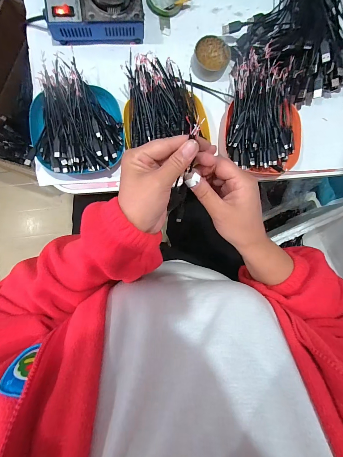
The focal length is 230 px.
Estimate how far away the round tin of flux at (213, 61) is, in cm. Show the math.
Opposite edges: (210, 35), (210, 82)
Real span ≈ 8.3 cm
Apparent span = 82 - 35 = 47 px
Depth = focal length · real span / apparent span = 230 · 8.3 / 47 = 40.6 cm
